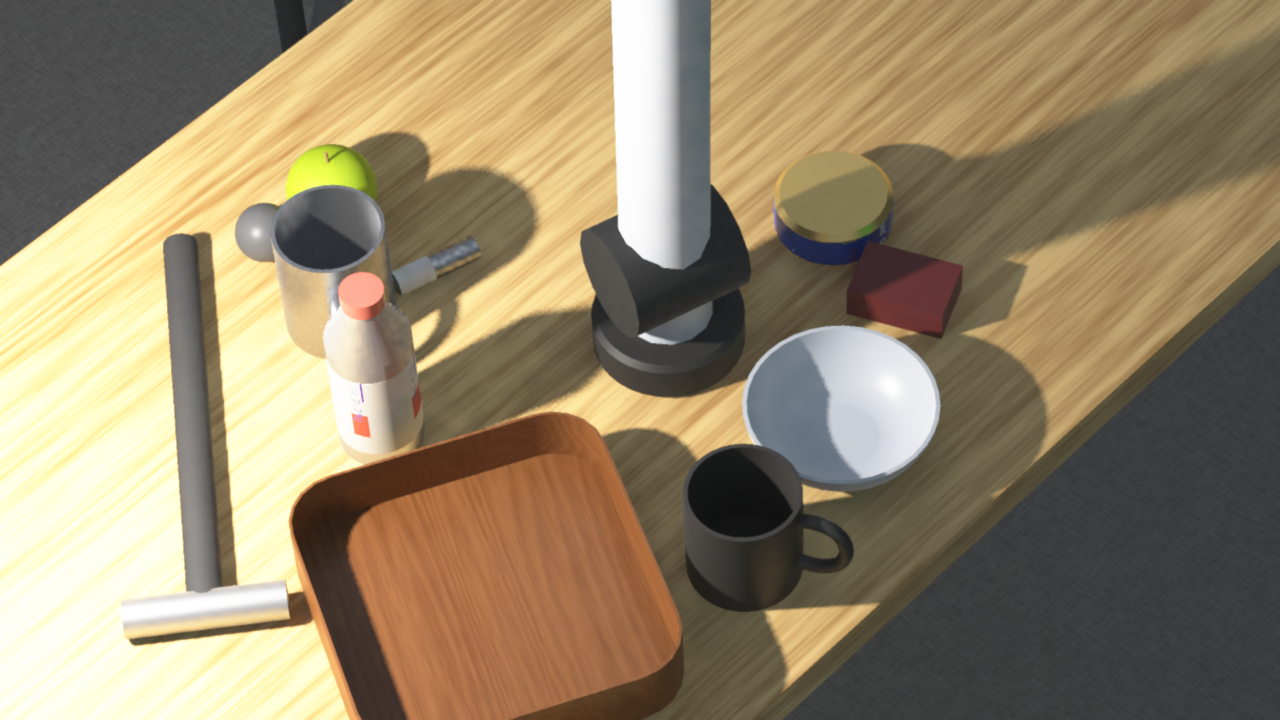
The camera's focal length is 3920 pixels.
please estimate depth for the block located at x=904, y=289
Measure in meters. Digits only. 2.74
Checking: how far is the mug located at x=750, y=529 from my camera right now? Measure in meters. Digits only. 2.65
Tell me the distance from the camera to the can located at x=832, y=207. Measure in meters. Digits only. 2.77
